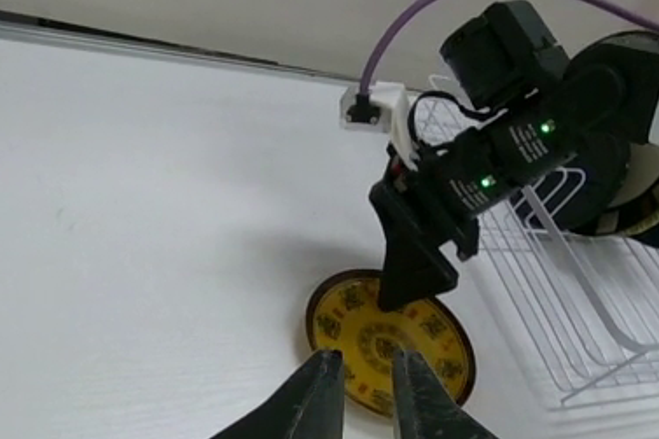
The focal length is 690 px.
Based on this wrist cam shot, is the yellow-patterned plate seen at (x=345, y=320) left of where the TCP is now?
(A) No
(B) Yes
B
tcp to the yellow-patterned plate along the approach axis, how far
(A) 2.5 cm
(B) 25.1 cm
(C) 11.6 cm
(D) 5.3 cm
B
